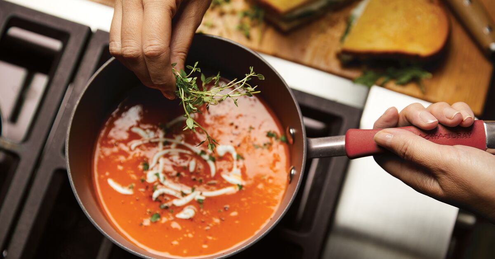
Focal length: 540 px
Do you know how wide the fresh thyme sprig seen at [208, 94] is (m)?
0.070 m
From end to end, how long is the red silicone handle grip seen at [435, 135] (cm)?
11.1 cm
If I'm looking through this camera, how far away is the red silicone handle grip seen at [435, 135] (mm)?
434 mm
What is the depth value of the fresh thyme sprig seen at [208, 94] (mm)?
449 mm
